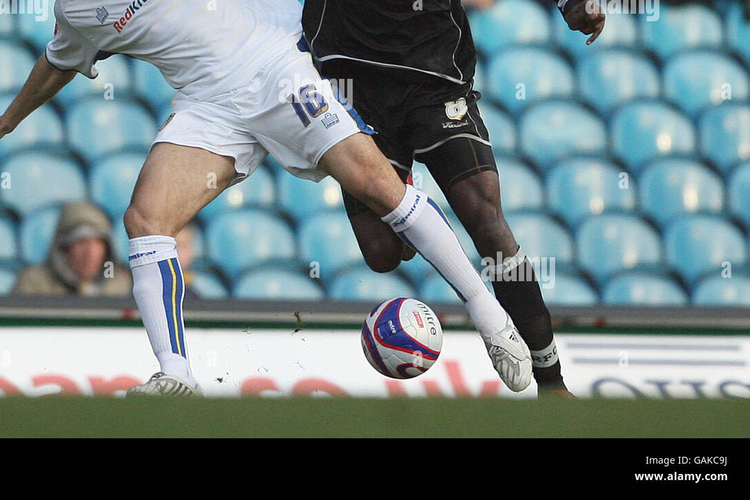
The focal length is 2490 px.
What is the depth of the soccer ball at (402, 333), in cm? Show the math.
Edge pixels: (361, 338), (443, 338)
Physical size ≈ 25.9 cm
Size in the image = 443 - 361 = 82 px
Distance from the camera = focal length · physical size / size in the image = 2490 · 25.9 / 82 = 786.5 cm
